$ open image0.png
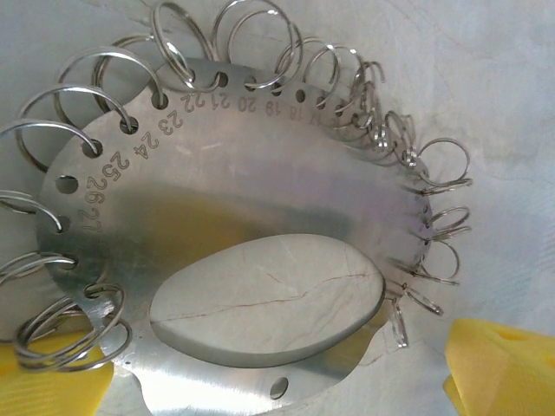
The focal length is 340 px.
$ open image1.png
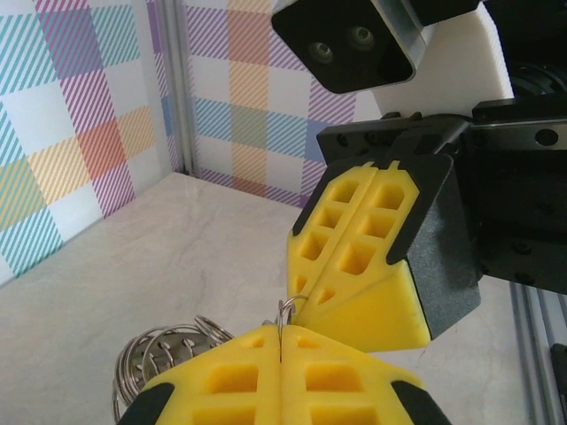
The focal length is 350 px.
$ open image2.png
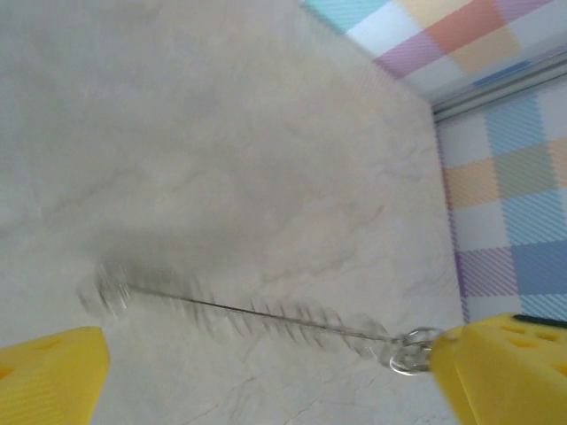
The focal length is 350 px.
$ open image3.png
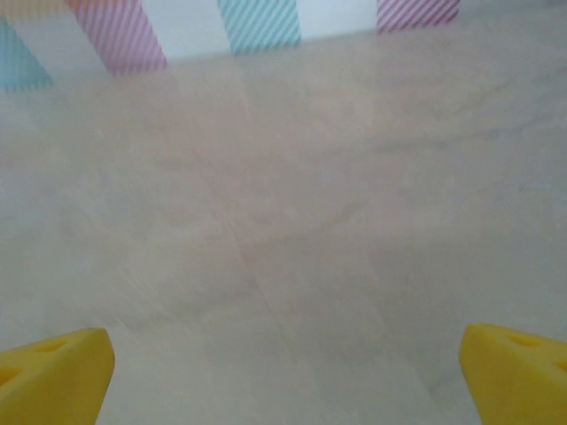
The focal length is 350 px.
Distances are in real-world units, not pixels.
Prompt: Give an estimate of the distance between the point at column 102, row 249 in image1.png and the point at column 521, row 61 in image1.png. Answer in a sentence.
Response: Taking depth into account, the point at column 102, row 249 in image1.png and the point at column 521, row 61 in image1.png are 61.2 cm apart.

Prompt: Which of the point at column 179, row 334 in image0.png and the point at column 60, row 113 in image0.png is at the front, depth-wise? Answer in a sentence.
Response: Between the point at column 179, row 334 in image0.png and the point at column 60, row 113 in image0.png, the lens is nearest to the point at column 60, row 113 in image0.png.

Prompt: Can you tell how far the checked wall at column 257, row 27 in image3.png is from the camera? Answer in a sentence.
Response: The distance between the lens and the checked wall at column 257, row 27 in image3.png is 40.6 cm.

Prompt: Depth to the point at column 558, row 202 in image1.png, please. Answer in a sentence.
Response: The estimated depth of the point at column 558, row 202 in image1.png from the camera is 11.0 cm.

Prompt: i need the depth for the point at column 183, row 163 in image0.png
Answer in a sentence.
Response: The camera is separated from the point at column 183, row 163 in image0.png by 9.2 cm.

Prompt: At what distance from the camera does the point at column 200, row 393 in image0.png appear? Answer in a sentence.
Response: The picture puts the point at column 200, row 393 in image0.png at a depth of 11.0 cm.

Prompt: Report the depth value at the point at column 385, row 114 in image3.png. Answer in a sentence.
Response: The point at column 385, row 114 in image3.png appears at a camera distance of 31.1 cm.

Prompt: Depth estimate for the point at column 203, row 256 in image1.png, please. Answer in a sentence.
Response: Looking through the camera, the point at column 203, row 256 in image1.png is about 58.9 cm away.

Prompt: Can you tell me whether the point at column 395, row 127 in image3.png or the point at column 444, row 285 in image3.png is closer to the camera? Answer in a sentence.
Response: Of the point at column 395, row 127 in image3.png and the point at column 444, row 285 in image3.png, the lower depth value goes to the point at column 444, row 285 in image3.png.

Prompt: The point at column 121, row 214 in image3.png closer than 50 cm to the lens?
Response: yes

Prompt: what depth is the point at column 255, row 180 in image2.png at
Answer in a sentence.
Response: The point at column 255, row 180 in image2.png has a depth from the camera of 32.7 cm.

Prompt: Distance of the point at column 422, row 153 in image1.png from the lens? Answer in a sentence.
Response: The distance from the camera to the point at column 422, row 153 in image1.png is 11.4 cm.

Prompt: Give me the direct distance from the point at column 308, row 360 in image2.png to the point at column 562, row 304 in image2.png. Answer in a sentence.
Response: The distance of the point at column 308, row 360 in image2.png from the point at column 562, row 304 in image2.png is about 50.0 cm.

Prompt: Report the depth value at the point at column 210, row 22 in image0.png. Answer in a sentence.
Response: Seen from the camera, the point at column 210, row 22 in image0.png lies at a depth of 9.0 cm.

